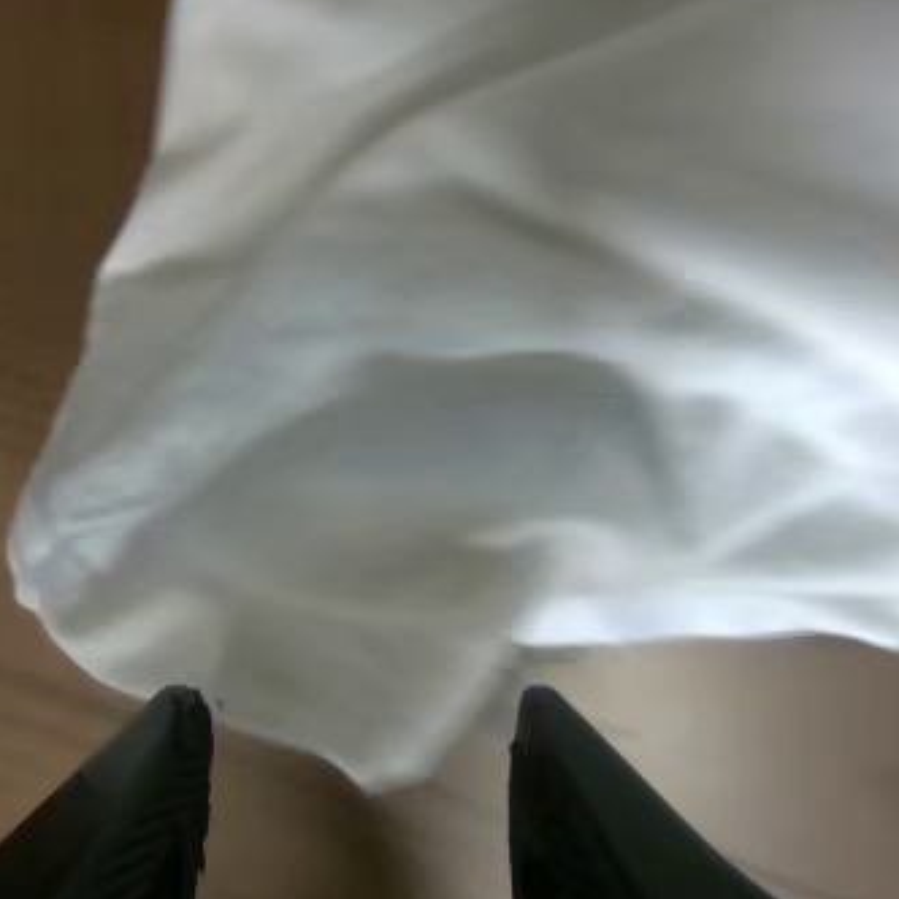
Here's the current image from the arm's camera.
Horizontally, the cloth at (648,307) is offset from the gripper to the right.
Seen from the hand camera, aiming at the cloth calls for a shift up.
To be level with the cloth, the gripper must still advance 3.7 in.
